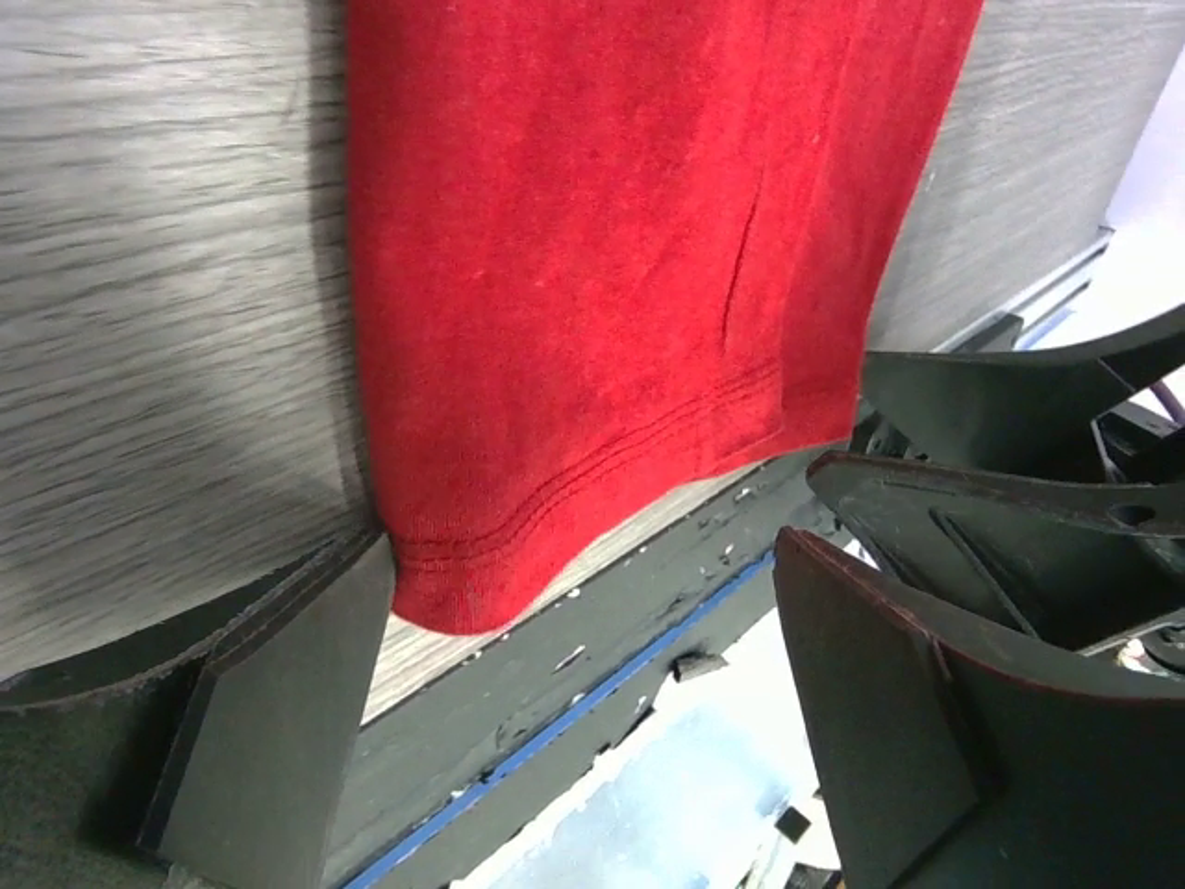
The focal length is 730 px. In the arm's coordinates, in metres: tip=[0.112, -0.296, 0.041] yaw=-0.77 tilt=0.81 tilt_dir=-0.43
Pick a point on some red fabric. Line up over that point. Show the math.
Red fabric: at (626, 208)
Where the gripper would land: (527, 502)
Error right in the image ≈ 0.036 m
Error up in the image ≈ 0.055 m
Image right, in the arm's axes = (cos(yaw), sin(yaw)) = (cos(-0.77), sin(-0.77)) = (0.718, -0.696)
Image up, in the arm's axes = (-sin(yaw), cos(yaw)) = (0.696, 0.718)
Move = error right × image right + error up × image up = 0.036 × (0.718, -0.696) + 0.055 × (0.696, 0.718) = (0.064, 0.014) m
New position = tip + move = (0.112, -0.296) + (0.064, 0.014) = (0.176, -0.282) m
Distance to move = √(0.064² + 0.014²) = 0.066 m
Lined up already (within 0.02 m)? 0.066 ≥ 0.02, so no
